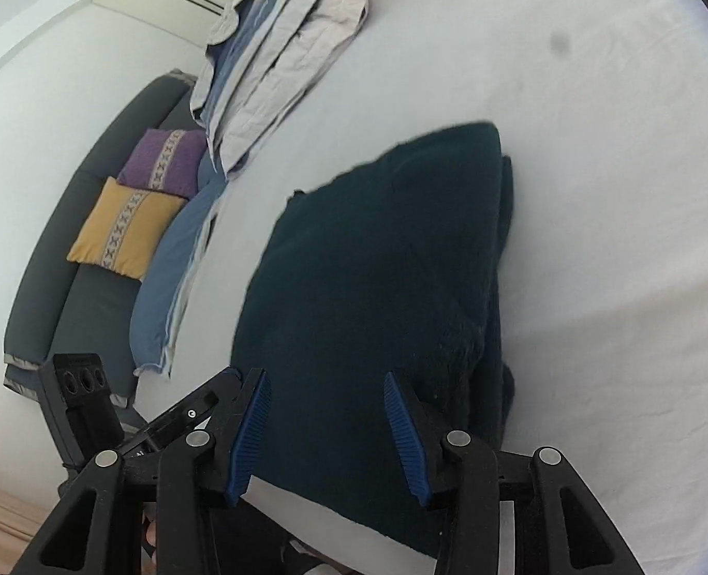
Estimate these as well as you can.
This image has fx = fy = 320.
(1) Which of these is closer to the viewer: the spot at pixel (122,353) or the spot at pixel (150,108)?
Solution: The spot at pixel (122,353)
(2) Measure the spot at pixel (128,235) to the spot at pixel (296,246), straight line.
Solution: 1089 mm
(3) Let me know the depth of the spot at pixel (527,237).
Solution: 161 mm
(4) Distance of the spot at pixel (122,353) relative to the spot at pixel (452,435)?
Solution: 1315 mm
(5) 34 mm — is the spot at pixel (452,435) closer than that to the camera? True or false?
Solution: False
(6) How much farther than the spot at pixel (296,246) is the spot at pixel (128,235) from the camera?
Solution: 723 mm
